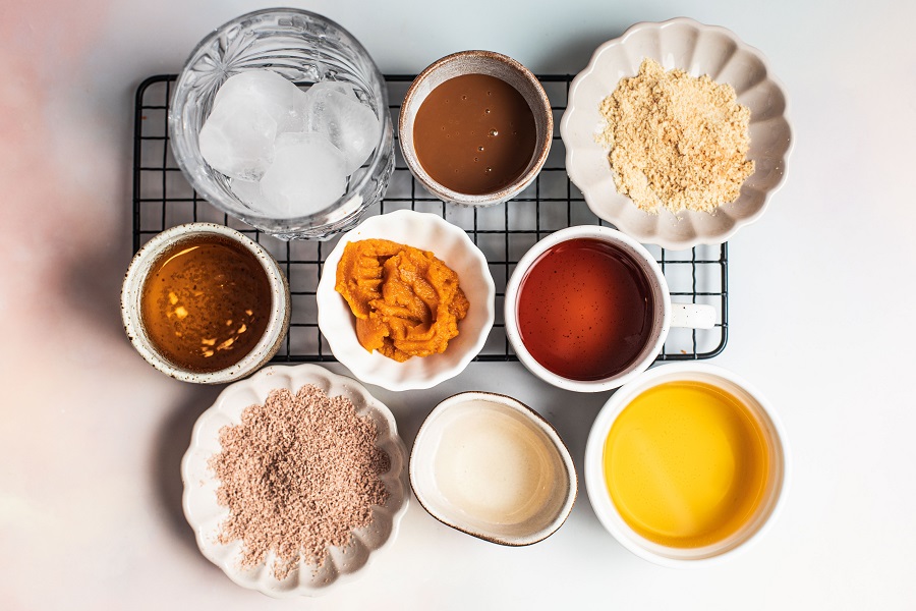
Prompt: In this photo, does the clear glass tumbler lie less than 50 centimetres from the point the shot was taken from?
Response: yep

Prompt: Estimate depth: the glass with ice.
Response: 35.2 centimetres

Prompt: Say the depth of the bowl of tan powder at pixel [295, 481].
Response: 37.6 centimetres

Prompt: Depth to the white mug, please.
Response: 36.0 centimetres

Prompt: What's the distance to the spot at [722, 223] from the camera position?
Response: 37.2 centimetres

